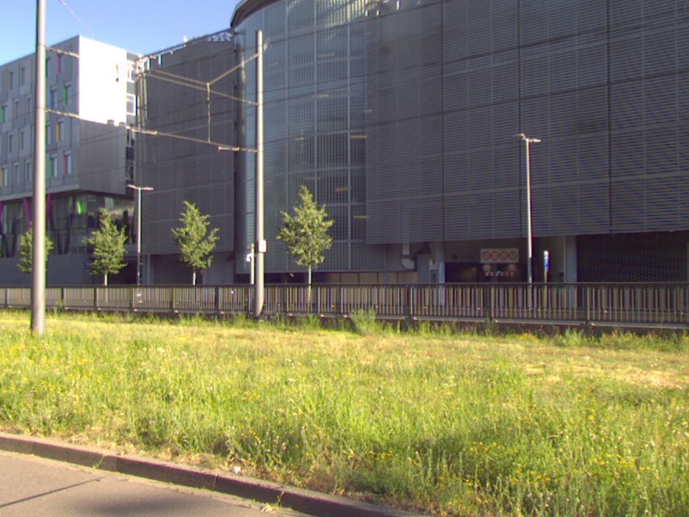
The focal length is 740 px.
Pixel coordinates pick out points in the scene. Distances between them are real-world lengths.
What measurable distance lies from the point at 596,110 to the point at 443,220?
1193cm

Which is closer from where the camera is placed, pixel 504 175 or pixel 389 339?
pixel 389 339

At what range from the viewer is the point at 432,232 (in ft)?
167

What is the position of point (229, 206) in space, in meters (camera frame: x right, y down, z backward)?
(-9.89, -4.30, -62.33)

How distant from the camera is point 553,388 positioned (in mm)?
9682

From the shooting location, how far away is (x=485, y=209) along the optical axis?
48.8 m

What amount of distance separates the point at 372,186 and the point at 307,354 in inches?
1605

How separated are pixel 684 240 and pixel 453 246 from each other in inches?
602

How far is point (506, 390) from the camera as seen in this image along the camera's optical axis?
958cm

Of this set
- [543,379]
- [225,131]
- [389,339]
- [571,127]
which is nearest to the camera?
[543,379]

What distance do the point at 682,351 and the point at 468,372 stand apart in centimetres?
706

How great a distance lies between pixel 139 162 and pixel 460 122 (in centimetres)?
3395

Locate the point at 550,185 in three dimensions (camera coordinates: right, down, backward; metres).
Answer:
(12.39, -4.31, -46.48)

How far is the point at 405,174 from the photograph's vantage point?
5239cm

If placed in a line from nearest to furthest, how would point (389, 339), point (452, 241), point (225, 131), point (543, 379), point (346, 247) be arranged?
point (543, 379) < point (389, 339) < point (452, 241) < point (346, 247) < point (225, 131)

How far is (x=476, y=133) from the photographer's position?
50.8m

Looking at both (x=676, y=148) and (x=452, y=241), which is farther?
(x=452, y=241)

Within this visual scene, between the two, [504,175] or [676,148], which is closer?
[676,148]

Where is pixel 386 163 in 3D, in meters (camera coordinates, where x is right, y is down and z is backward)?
(2.89, -6.63, -53.32)

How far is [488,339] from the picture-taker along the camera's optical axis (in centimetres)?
1932

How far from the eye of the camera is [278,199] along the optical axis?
5784 cm

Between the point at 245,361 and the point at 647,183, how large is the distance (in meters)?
35.9

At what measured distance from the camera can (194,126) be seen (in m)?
67.1
